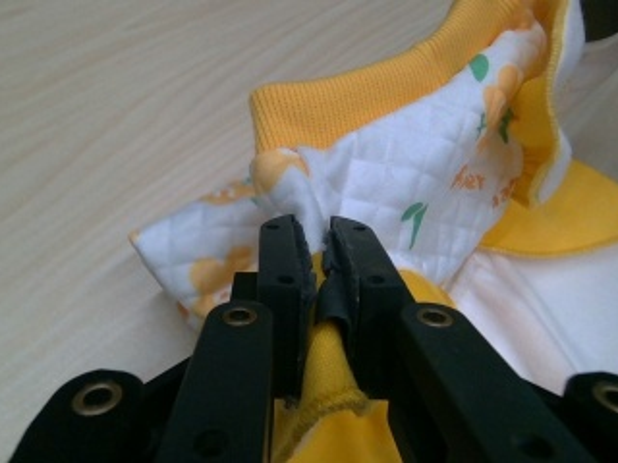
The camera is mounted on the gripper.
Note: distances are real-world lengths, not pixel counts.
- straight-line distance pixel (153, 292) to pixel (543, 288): 17.6 centimeters
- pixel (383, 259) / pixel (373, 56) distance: 22.7 centimeters
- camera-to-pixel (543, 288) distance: 20.2 centimeters
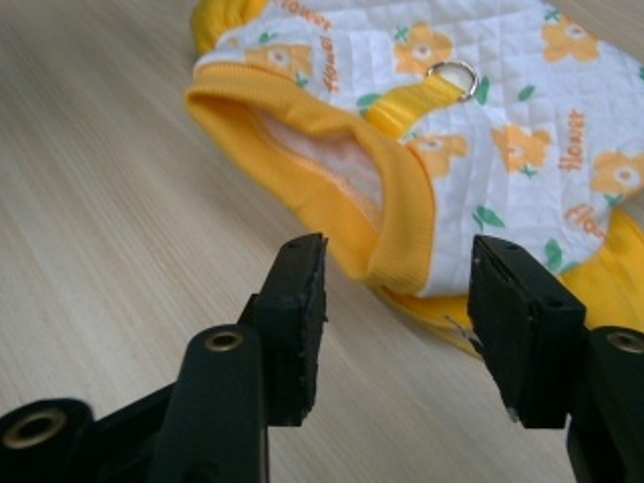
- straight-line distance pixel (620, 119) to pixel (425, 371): 13.2 centimeters
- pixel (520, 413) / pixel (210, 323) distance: 13.4 centimeters
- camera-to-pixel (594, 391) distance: 5.9 centimeters
